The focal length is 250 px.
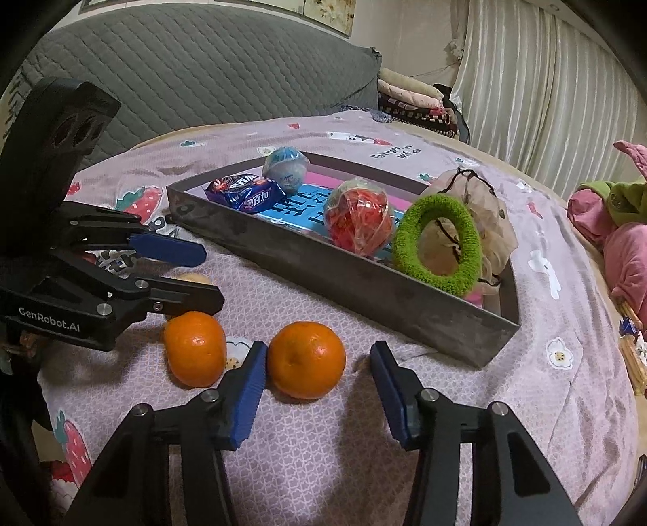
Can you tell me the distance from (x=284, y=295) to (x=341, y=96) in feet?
4.883

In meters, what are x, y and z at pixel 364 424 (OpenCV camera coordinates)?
(0.020, 0.065, 0.101)

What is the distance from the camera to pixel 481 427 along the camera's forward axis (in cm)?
6.1

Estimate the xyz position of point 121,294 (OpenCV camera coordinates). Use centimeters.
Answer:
(-8.9, 0.5, 8.5)

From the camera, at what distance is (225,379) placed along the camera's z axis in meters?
0.086

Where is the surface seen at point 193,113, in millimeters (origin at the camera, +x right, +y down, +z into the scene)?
(-422, -558, 597)

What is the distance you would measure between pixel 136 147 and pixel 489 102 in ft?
9.365

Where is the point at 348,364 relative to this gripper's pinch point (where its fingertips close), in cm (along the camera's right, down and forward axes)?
(1.3, 0.6, -0.5)

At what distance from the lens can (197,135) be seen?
518mm

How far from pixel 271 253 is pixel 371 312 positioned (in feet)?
0.250

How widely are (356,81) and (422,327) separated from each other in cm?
170.6

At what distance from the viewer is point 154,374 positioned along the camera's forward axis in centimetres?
10.6

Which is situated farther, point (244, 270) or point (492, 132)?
point (492, 132)

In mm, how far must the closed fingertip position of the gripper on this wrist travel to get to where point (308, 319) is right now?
22

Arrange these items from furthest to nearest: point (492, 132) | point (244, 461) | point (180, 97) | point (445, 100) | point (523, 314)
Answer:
point (492, 132)
point (445, 100)
point (180, 97)
point (523, 314)
point (244, 461)

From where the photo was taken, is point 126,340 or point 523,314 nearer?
point 126,340

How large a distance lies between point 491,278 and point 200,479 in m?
0.198

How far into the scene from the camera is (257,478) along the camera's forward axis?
7.7 cm

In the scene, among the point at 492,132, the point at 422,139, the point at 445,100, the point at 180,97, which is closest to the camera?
the point at 180,97

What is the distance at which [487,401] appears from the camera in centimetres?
10.0

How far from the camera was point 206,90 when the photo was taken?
58.8 cm

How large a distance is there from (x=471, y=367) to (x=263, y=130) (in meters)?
0.688

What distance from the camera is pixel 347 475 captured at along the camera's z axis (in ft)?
0.270

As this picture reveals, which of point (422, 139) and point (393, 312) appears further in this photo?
point (422, 139)

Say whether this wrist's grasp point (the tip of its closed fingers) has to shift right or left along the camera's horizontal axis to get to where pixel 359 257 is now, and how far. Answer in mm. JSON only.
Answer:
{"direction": "right", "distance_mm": 19}

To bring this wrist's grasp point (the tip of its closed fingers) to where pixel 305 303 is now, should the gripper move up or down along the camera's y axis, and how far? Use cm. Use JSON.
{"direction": "up", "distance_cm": 2.4}

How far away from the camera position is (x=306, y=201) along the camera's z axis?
0.261 meters
